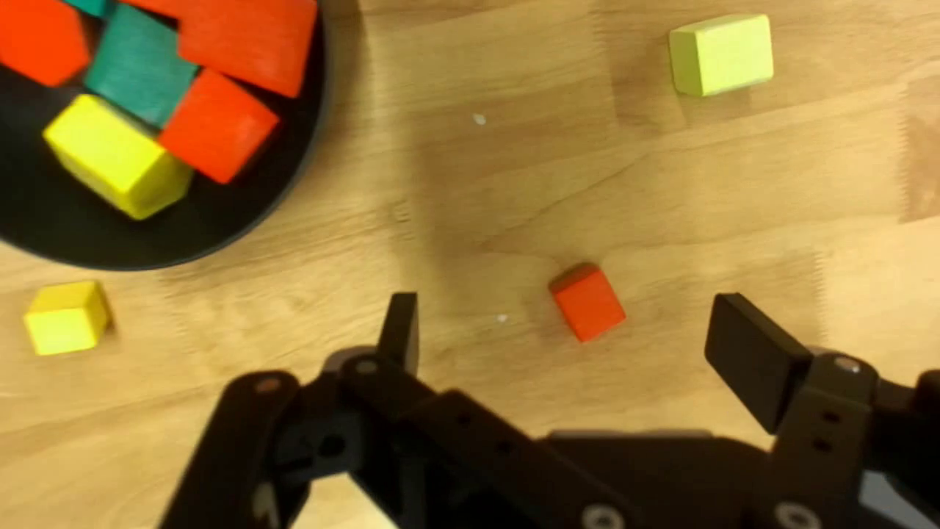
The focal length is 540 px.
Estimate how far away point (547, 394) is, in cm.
31.1
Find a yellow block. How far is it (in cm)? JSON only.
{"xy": [109, 153], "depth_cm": 22.0}
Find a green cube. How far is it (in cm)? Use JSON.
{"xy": [142, 76], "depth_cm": 22.5}
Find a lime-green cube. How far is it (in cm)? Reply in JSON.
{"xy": [720, 46], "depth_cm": 24.1}
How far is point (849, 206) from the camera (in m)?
0.294
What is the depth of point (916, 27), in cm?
27.2
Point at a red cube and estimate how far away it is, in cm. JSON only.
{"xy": [220, 126], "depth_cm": 22.6}
